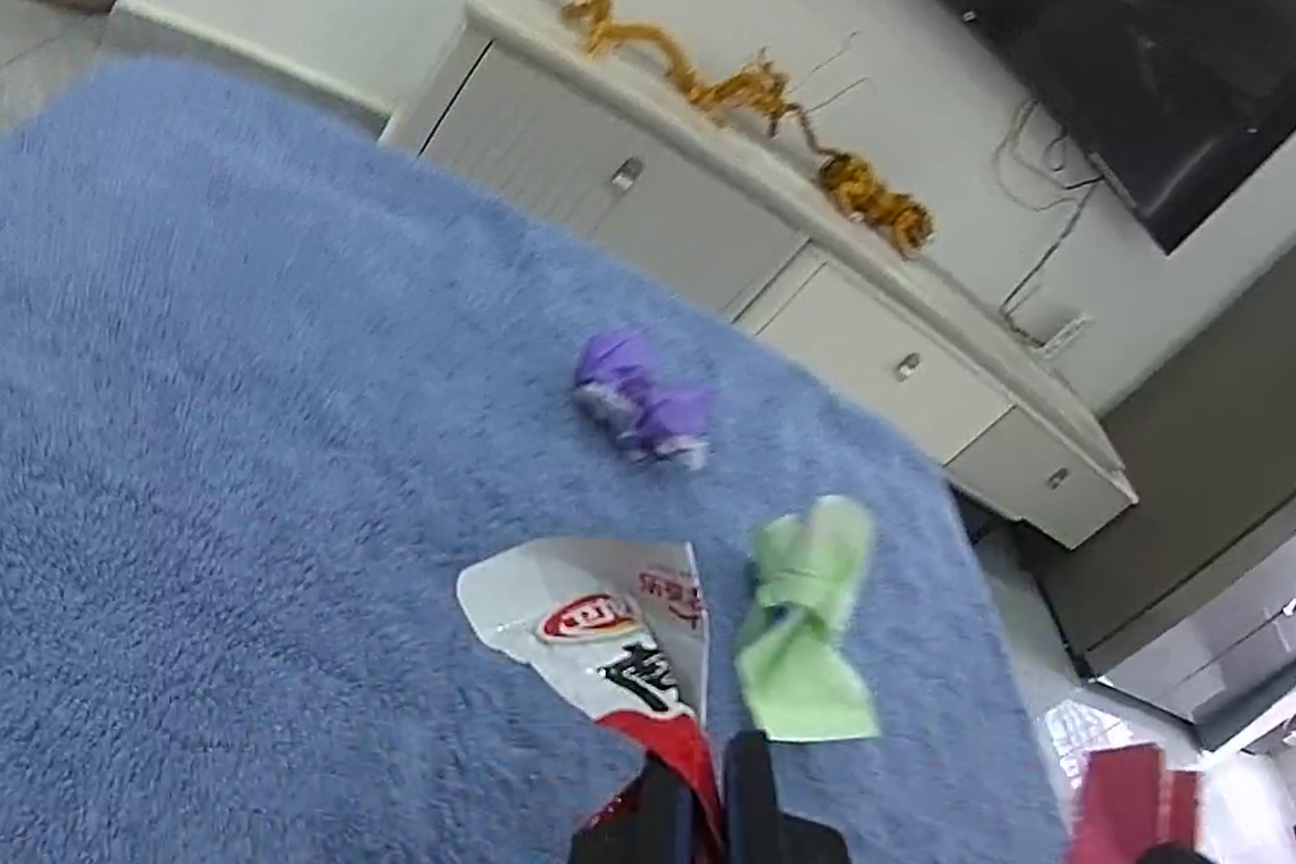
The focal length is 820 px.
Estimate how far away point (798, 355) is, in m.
1.413
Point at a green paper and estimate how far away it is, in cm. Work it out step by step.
Location: (805, 691)
Edge pixels: (801, 515), (809, 740)
Span in the image = √((809 - 801)² + (740 - 515)²) = 225 px
Actual span ≈ 8.5 cm
Depth = focal length × actual span / span in the image = 820 × 8.5 / 225 = 31.0 cm
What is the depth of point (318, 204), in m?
0.316
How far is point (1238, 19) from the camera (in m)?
1.116
